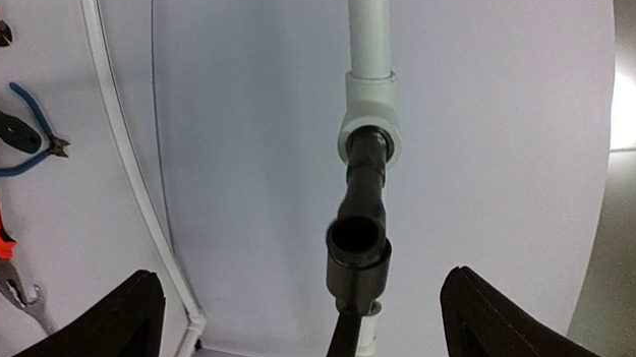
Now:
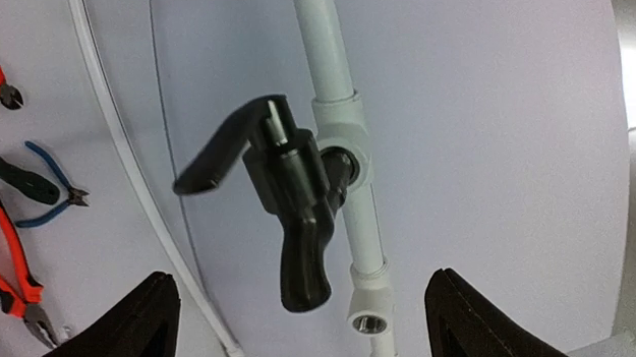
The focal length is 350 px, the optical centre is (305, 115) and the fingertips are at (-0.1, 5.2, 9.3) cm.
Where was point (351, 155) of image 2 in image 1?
[388, 136]
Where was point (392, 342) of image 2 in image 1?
[374, 325]
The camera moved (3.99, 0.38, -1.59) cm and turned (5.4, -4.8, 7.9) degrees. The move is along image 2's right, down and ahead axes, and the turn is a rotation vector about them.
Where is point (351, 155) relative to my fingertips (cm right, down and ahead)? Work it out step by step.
Match in image 1: (388, 136)
Lens distortion: small
With the camera's turn undone = (388, 136) rotated by (-5.4, 4.8, -7.9) degrees = (425, 156)
Shift in x = 425 - 351 = 74 px
Pixels from centre = 425 - 305 = 120 px
Depth = (focal length · move right - pixels from centre · move ahead) / shift = (350 · 3.99 - 120 · (-1.59)) / 74 = (1396.5 - (-190.8)) / 74 = 1587.3 / 74 = 21.4 cm
Right of the camera = (x - centre x) · depth / focal length = (351 - 305) · 21.4 / 350 = 2.8 cm
Down from the camera = (y - centre y) · depth / focal length = (155 - 115) · 21.4 / 350 = 2.4 cm
Offset = (right, down, depth) - fingertips = (2.8, 2.4, 21.4) - (-0.1, 5.2, 9.3) = (2.9, -2.8, 12.1) cm
Between the fingers? no
